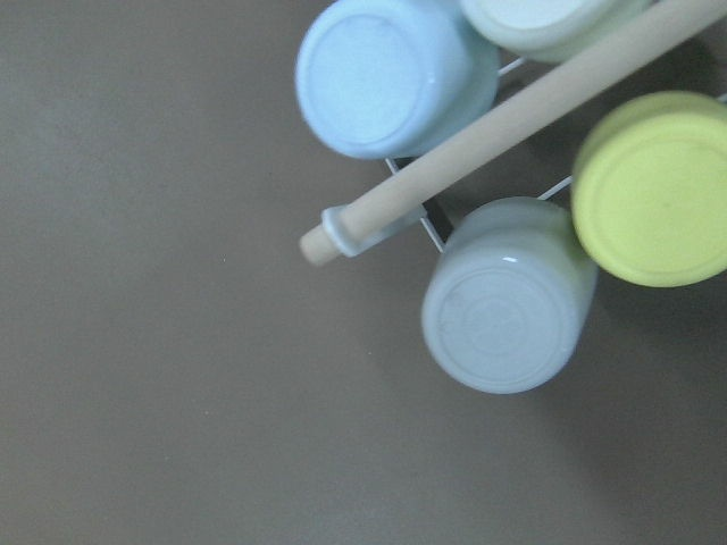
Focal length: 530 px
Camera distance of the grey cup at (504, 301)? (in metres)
about 0.204 m

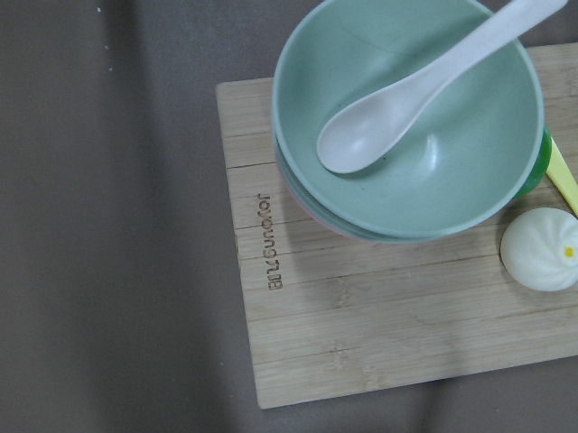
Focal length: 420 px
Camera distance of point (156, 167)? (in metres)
about 0.311 m

